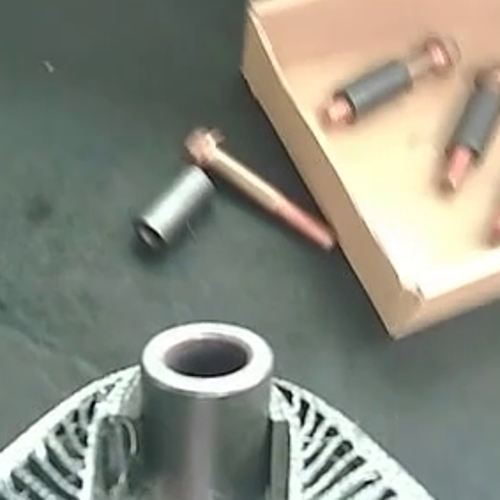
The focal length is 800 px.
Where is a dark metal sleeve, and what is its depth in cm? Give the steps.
Position in the image: (204, 465)
Edges: (142, 455), (269, 455)
Apparent span = 269 - 142 = 127 px
Real span ≈ 1.9 cm
Distance from the camera = focal length · real span / apparent span = 800 · 1.9 / 127 = 12.0 cm
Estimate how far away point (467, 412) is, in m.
0.309
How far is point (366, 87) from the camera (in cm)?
35.9
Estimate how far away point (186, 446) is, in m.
0.117
